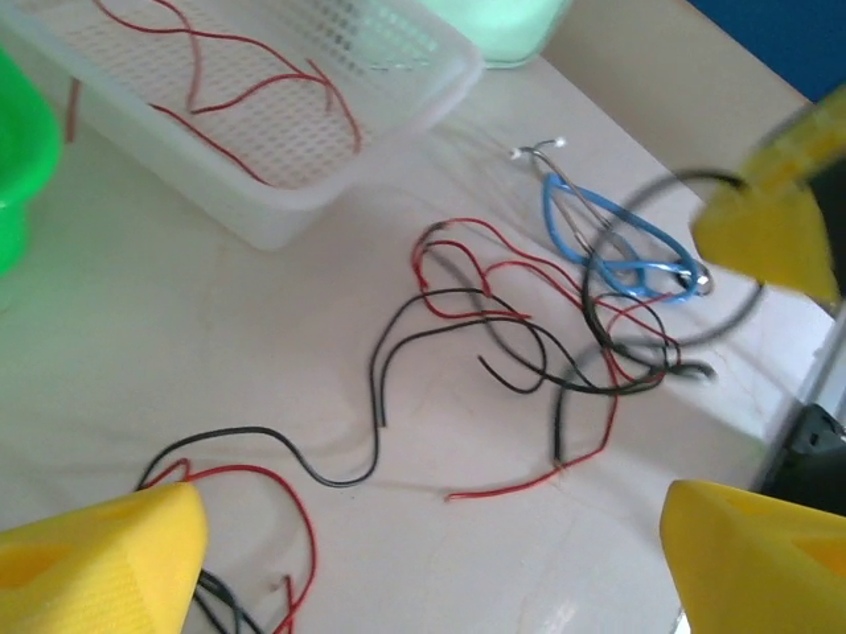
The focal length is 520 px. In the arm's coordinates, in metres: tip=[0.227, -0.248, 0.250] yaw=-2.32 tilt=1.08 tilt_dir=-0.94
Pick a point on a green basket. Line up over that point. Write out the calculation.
Green basket: pixel (31, 144)
Going straight down, the gripper lands at: (294, 612)
Gap right in the image ≈ -0.168 m
Gap up in the image ≈ 0.194 m
Image right, in the arm's axes = (cos(yaw), sin(yaw)) = (cos(-2.32), sin(-2.32)) = (-0.681, -0.732)
Image up, in the arm's axes = (-sin(yaw), cos(yaw)) = (0.732, -0.681)
Move = gap right × image right + gap up × image up = -0.168 × (-0.681, -0.732) + 0.194 × (0.732, -0.681) = (0.256, -0.009) m
Target = tip + move = (0.227, -0.248) + (0.256, -0.009) = (0.483, -0.257) m
Length of the move = √(0.256² + (-0.009)²) = 0.256 m
Lined up before moving (within 0.02 m)? 0.256 ≥ 0.02, so no
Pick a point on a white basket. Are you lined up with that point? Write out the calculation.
White basket: pixel (394, 60)
Going straight down, the gripper lands at: (294, 612)
Gap right in the image ≈ 0.022 m
Gap up in the image ≈ 0.421 m
Image right, in the arm's axes = (cos(yaw), sin(yaw)) = (cos(-2.32), sin(-2.32)) = (-0.681, -0.732)
Image up, in the arm's axes = (-sin(yaw), cos(yaw)) = (0.732, -0.681)
Move = gap right × image right + gap up × image up = 0.022 × (-0.681, -0.732) + 0.421 × (0.732, -0.681) = (0.293, -0.303) m
Target = tip + move = (0.227, -0.248) + (0.293, -0.303) = (0.520, -0.551) m
Length of the move = √(0.293² + (-0.303)²) = 0.421 m
Lined up (within 0.02 m)? 0.421 ≥ 0.02, so no
